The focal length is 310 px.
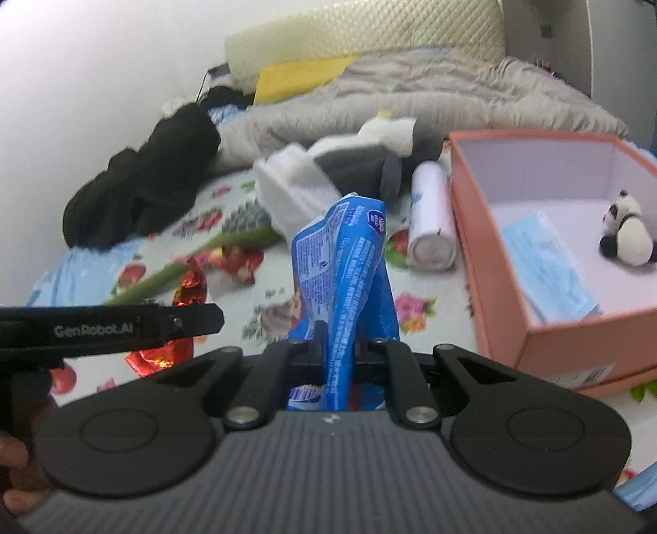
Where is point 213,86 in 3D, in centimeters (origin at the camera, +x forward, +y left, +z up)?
(186.0, 87.4, 124.8)

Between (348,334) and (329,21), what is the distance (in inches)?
81.47

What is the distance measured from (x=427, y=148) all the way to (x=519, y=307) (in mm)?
388

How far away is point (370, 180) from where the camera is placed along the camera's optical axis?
17.07 inches

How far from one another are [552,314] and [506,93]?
80.1cm

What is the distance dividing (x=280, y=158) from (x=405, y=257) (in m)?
0.21

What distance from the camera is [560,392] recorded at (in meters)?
0.06

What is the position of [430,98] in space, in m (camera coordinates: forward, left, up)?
(0.633, -0.233, 0.379)

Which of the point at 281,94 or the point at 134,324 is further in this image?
the point at 281,94

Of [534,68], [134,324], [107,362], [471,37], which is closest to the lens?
[134,324]

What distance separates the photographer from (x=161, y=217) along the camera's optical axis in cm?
60.5

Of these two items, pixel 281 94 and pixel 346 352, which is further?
pixel 281 94

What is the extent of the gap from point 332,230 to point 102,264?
2.211 ft

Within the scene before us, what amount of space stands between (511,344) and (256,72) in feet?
7.10

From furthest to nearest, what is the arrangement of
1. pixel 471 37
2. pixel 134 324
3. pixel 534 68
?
pixel 471 37, pixel 534 68, pixel 134 324

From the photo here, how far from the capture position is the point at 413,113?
631 millimetres

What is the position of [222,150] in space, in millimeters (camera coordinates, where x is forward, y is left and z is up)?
(778, 308, 296)

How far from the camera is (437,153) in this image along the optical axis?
48.5 cm

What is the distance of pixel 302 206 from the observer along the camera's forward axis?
0.39 metres

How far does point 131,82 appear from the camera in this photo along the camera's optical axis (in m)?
1.38

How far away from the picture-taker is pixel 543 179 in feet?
1.28

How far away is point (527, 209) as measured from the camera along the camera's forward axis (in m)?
0.41
